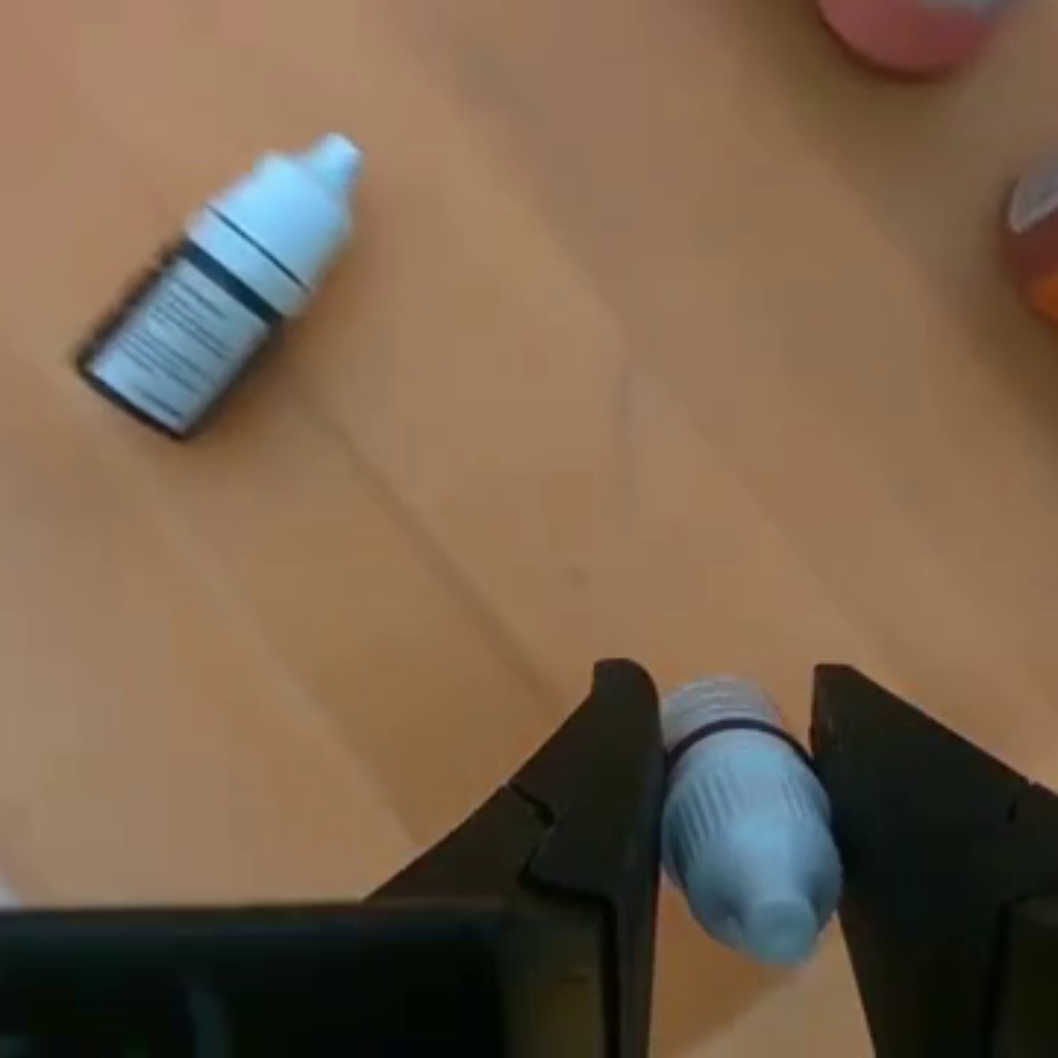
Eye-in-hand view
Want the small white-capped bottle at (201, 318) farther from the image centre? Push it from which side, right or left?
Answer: right
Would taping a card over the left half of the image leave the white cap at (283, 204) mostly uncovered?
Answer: no
